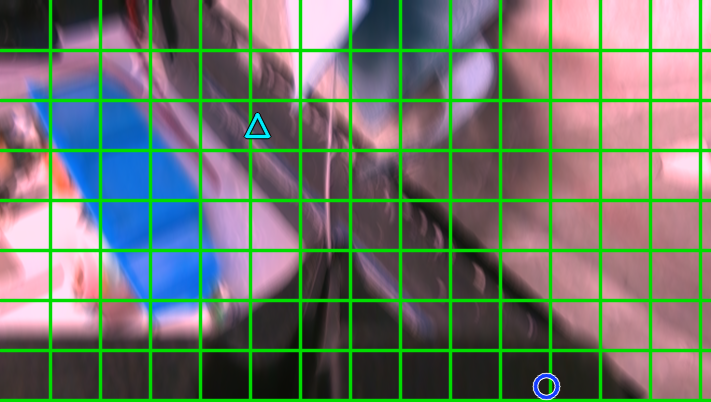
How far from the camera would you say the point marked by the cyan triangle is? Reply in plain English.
The point marked by the cyan triangle has a depth from the camera of 30.1 centimeters.
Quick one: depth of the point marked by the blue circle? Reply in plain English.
The point marked by the blue circle is at a depth of 3.1 centimeters.
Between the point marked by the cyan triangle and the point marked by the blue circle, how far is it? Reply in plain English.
Going straight from the point marked by the blue circle to the point marked by the cyan triangle covers 28.8 centimeters.
